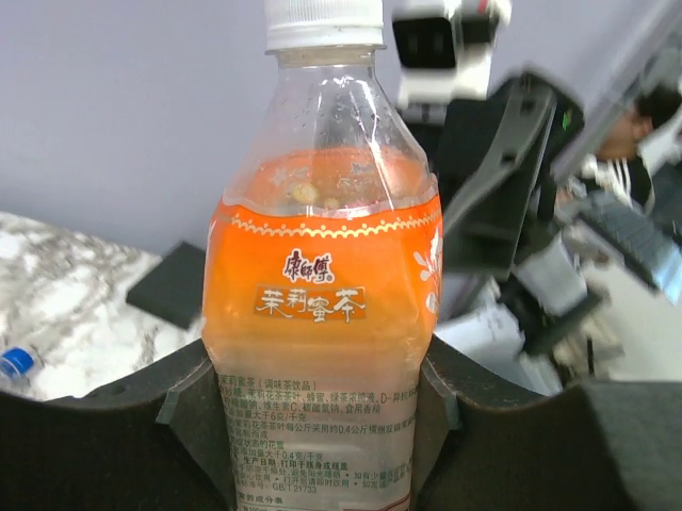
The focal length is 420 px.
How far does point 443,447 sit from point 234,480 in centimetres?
6.4

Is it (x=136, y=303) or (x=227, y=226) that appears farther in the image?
(x=136, y=303)

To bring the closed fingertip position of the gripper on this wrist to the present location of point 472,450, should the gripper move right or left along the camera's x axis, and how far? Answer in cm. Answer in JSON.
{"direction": "right", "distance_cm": 2.4}

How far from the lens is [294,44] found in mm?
97

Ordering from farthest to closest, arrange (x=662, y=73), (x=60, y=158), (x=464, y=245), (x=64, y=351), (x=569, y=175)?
(x=569, y=175) → (x=60, y=158) → (x=662, y=73) → (x=64, y=351) → (x=464, y=245)

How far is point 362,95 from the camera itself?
10.1 cm

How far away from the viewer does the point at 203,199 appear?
0.689 metres

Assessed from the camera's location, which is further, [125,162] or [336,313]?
[125,162]

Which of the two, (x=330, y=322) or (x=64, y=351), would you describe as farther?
(x=64, y=351)

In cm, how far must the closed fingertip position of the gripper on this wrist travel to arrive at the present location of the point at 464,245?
10.0

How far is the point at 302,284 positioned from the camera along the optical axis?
0.089 meters

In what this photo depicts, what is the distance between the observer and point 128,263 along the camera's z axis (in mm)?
659

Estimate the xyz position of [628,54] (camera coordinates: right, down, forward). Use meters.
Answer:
(0.407, -0.296, 0.593)

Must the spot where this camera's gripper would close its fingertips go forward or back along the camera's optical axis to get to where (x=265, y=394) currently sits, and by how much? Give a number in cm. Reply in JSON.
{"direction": "back", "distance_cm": 5.5}

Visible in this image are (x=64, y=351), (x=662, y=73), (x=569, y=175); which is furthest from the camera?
(x=569, y=175)

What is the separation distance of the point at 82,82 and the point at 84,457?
676 mm

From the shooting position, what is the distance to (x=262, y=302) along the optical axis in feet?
0.298

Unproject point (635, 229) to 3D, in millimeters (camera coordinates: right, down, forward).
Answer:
(372, -40, 528)

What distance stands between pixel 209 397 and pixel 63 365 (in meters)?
0.512

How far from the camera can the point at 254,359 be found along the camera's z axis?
0.304 feet

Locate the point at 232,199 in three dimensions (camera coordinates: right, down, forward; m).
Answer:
(-0.027, -0.015, 0.101)

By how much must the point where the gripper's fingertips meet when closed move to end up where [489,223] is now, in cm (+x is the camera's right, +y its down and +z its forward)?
(8.6, -3.9, 7.9)

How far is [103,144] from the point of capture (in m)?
0.625

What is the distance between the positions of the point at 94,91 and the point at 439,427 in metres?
0.681

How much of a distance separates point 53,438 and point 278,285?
0.050 meters

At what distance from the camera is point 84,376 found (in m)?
0.490
